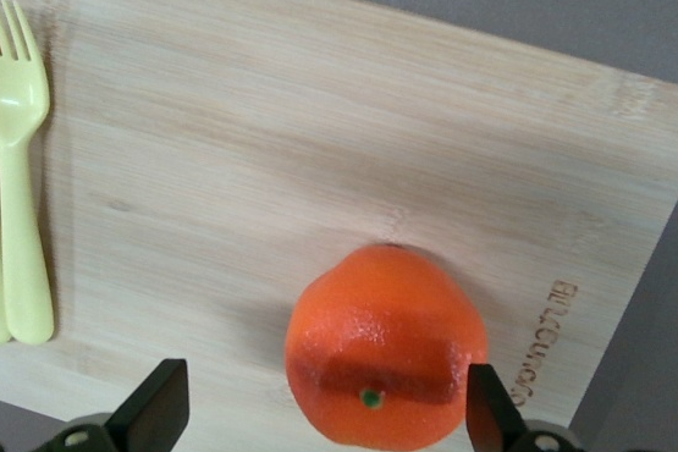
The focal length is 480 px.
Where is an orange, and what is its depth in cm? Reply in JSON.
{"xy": [385, 336], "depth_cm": 15.6}
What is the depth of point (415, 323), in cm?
15.8
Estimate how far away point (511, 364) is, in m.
0.210
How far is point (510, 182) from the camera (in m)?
0.188
